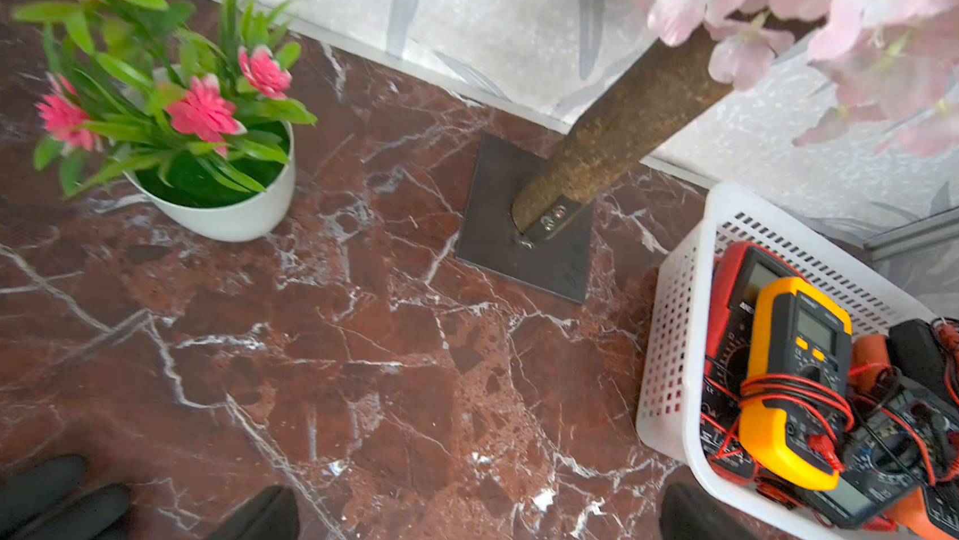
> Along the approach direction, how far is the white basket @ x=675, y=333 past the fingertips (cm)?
23.1
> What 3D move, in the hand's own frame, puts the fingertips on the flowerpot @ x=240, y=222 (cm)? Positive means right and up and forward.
[-15.8, +0.9, +18.3]
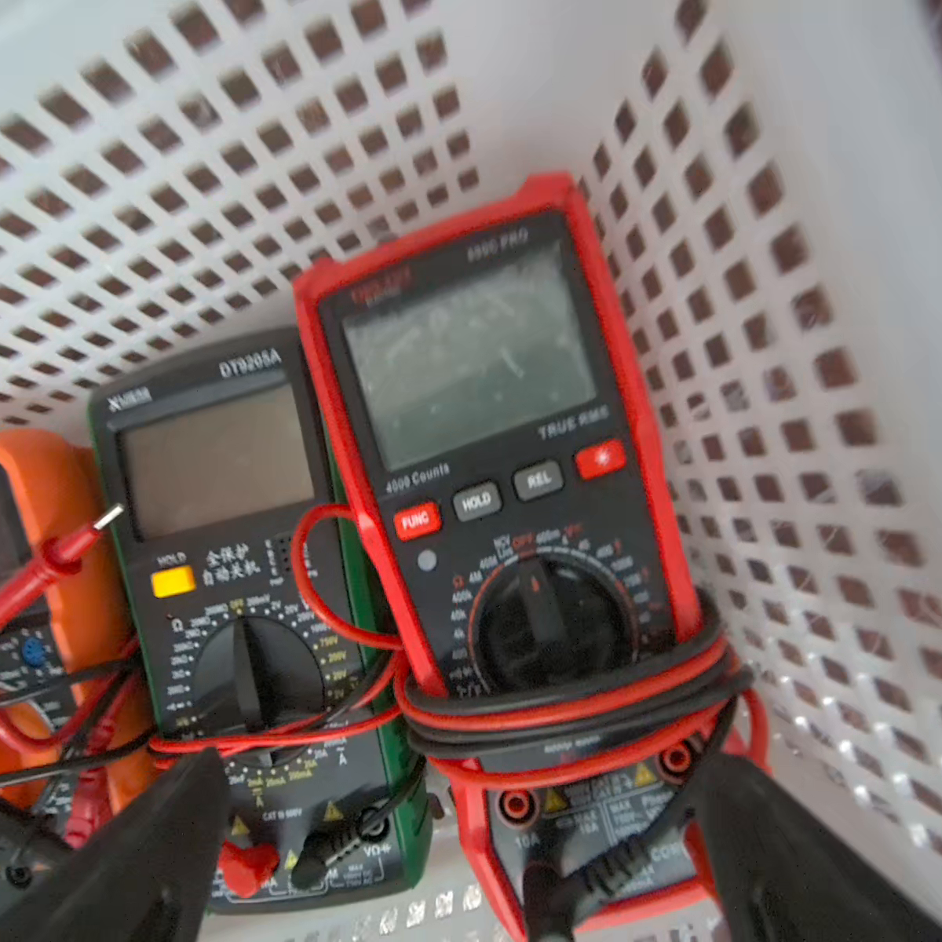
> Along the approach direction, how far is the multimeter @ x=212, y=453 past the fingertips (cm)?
9.1
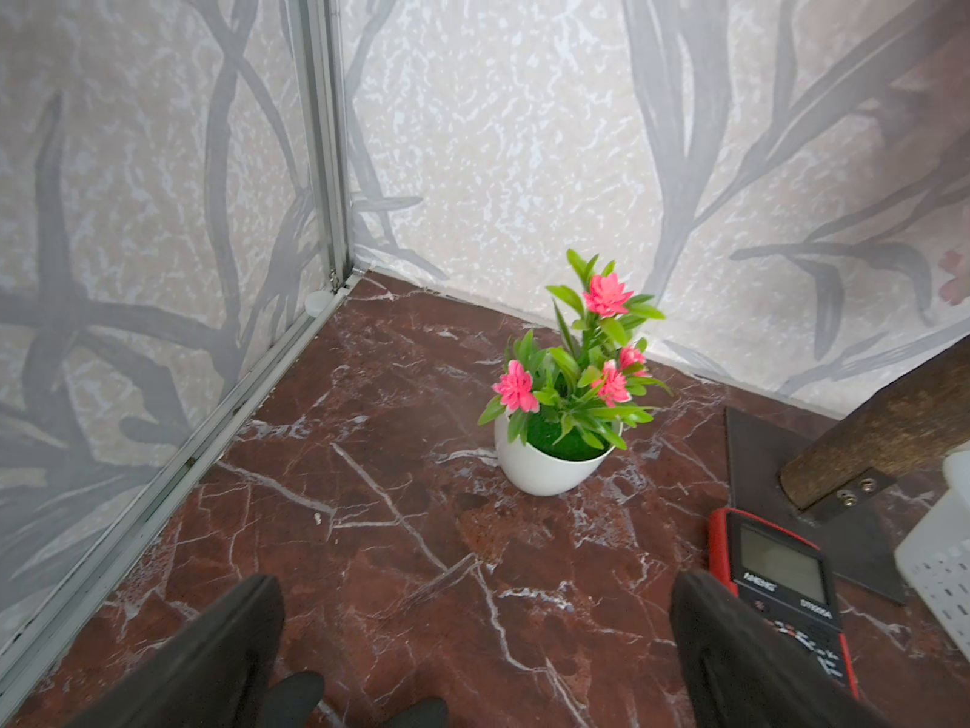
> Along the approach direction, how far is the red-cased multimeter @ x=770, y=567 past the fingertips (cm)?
14.9
